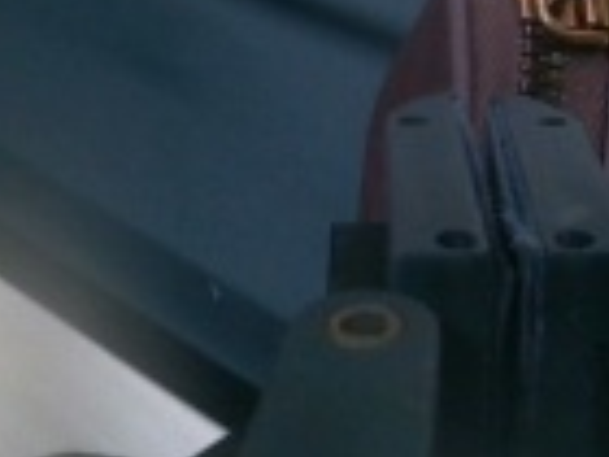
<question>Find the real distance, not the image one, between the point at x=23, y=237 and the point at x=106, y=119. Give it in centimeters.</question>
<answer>4.0cm</answer>
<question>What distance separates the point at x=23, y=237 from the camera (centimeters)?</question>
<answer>26.8cm</answer>
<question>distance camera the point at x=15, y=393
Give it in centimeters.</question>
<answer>26.6cm</answer>
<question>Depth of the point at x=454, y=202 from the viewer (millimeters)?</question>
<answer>87mm</answer>
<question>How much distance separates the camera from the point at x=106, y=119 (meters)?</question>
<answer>0.258m</answer>
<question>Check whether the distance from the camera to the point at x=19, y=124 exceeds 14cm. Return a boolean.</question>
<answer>True</answer>
